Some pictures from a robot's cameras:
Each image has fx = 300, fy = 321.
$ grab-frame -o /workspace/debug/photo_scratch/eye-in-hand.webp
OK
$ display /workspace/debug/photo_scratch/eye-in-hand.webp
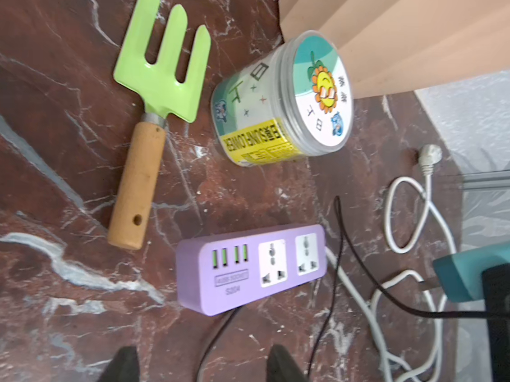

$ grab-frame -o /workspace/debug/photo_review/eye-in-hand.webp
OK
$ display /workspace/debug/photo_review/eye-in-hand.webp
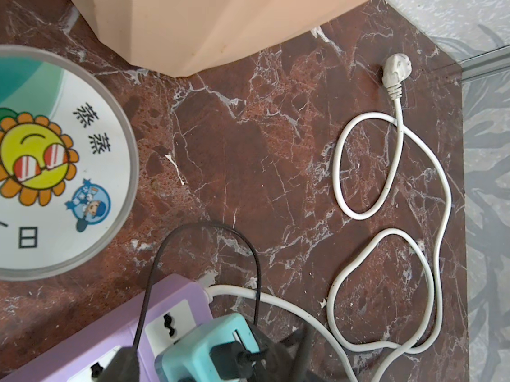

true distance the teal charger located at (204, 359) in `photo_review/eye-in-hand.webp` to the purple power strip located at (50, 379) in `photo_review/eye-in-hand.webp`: 8.7 cm
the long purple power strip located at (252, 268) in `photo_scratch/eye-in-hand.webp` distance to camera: 24.7 cm
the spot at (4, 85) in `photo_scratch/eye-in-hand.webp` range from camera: 15.0 cm
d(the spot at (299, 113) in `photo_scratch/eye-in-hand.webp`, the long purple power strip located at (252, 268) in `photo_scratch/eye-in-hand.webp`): 11.7 cm
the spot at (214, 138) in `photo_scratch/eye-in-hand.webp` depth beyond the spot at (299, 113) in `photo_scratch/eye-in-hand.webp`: 5.5 cm
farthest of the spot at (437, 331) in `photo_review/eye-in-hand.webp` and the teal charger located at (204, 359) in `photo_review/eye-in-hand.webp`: the spot at (437, 331) in `photo_review/eye-in-hand.webp`
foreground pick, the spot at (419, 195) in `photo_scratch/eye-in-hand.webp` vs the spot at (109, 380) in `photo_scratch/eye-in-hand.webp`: the spot at (109, 380) in `photo_scratch/eye-in-hand.webp`
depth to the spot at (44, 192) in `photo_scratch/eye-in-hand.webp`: 16.3 cm
